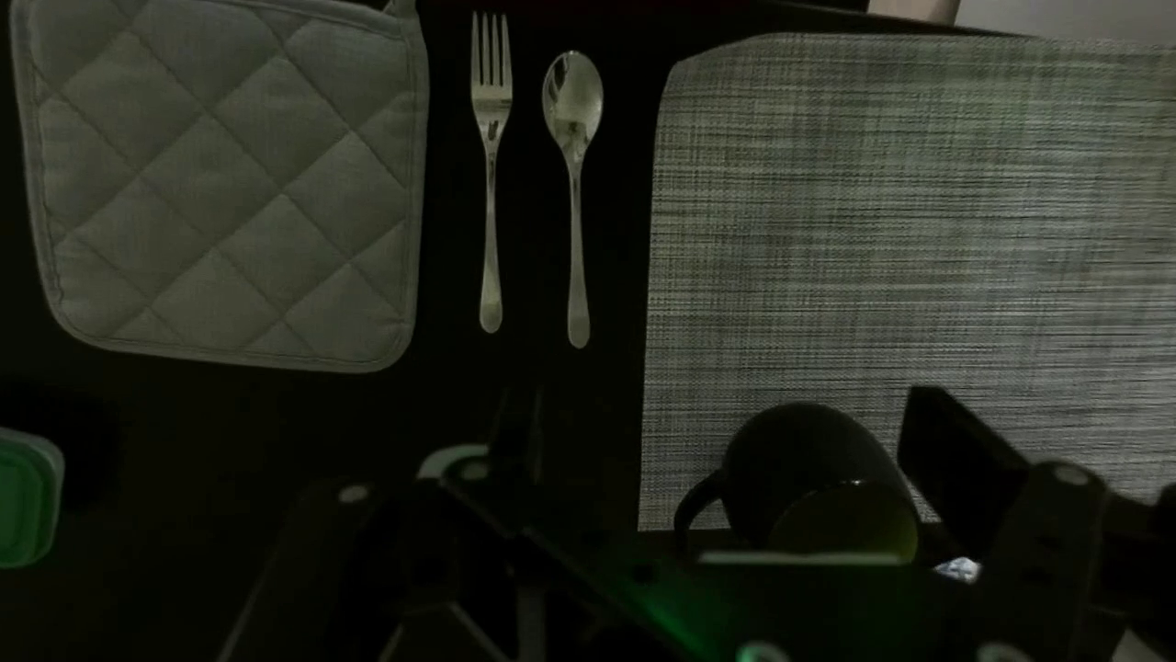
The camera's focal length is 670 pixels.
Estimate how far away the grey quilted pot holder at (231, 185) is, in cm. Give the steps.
Physical size ≈ 21.4 cm
Edges: (27, 186), (422, 186)
Size in the image = 422 - 27 = 395 px
Depth = focal length × physical size / size in the image = 670 × 21.4 / 395 = 36.3 cm
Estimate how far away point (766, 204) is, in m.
0.407
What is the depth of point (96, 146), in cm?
36.5
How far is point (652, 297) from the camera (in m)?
0.422
